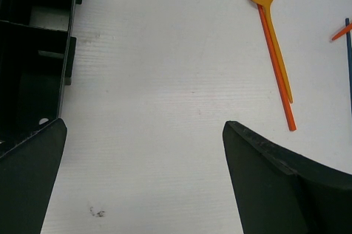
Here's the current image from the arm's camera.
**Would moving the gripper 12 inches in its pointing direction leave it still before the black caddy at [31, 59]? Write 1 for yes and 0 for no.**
0

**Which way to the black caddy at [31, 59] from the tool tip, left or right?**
Left

